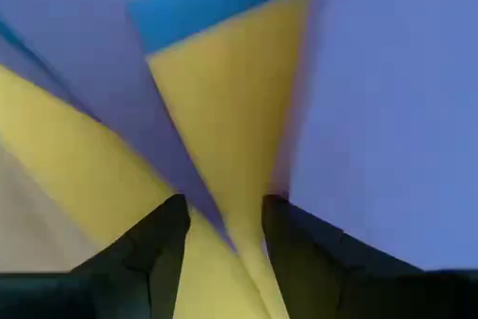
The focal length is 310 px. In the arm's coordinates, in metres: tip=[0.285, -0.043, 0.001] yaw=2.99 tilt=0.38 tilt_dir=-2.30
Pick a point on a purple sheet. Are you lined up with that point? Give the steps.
Purple sheet: at (397, 169)
Where the gripper would land: (216, 202)
Offset right in the image: about 0.079 m
Offset up in the image: about 0.013 m
Image right, in the arm's axes = (cos(yaw), sin(yaw)) = (cos(2.99), sin(2.99)) = (-0.989, 0.151)
Image up, in the arm's axes = (-sin(yaw), cos(yaw)) = (-0.151, -0.989)
Move = offset right * image right + offset up * image up = 0.079 * (-0.989, 0.151) + 0.013 * (-0.151, -0.989) = (-0.080, -0.001) m
Goal = tip + move = (0.285, -0.043) + (-0.080, -0.001) = (0.205, -0.044) m
Distance to move = sqrt((-0.080)^2 + (-0.001)^2) = 0.080 m
Lined up (within 0.02 m)? 0.080 >= 0.02, so no
